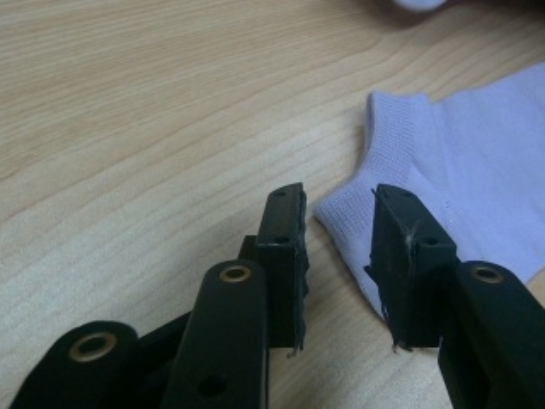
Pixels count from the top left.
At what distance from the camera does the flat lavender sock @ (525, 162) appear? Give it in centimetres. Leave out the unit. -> 14.9
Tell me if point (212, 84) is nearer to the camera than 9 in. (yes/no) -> yes
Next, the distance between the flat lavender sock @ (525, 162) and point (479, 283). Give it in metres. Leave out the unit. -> 0.118
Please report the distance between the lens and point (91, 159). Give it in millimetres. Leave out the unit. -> 133
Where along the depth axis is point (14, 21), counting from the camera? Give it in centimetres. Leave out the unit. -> 15.6
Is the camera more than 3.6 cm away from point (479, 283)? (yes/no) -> yes
